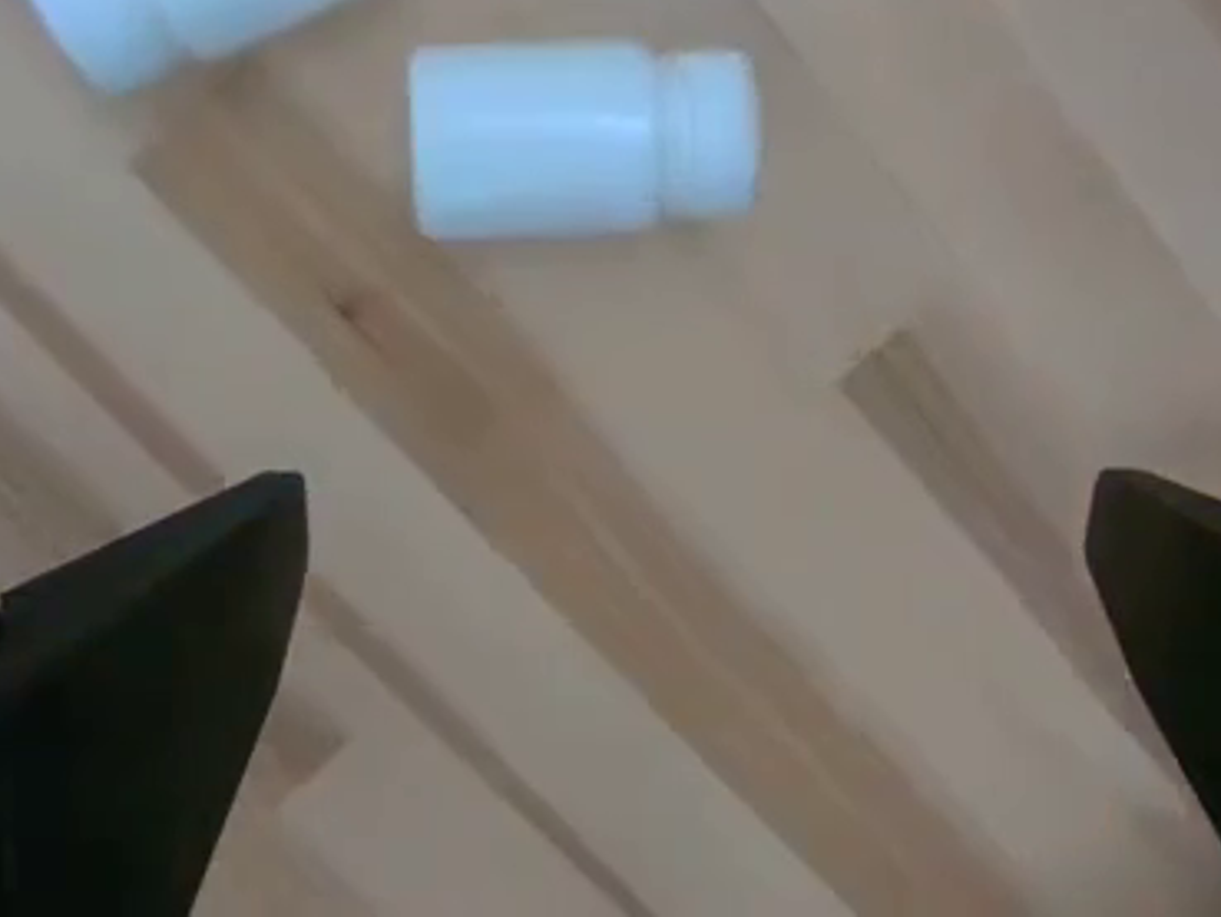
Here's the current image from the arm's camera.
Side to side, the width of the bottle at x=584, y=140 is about 1.5 inches.
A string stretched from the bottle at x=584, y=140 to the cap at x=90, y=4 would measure 3.8 inches.
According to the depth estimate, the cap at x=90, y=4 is 7.9 inches from the camera.
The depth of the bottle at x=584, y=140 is 8.5 inches.
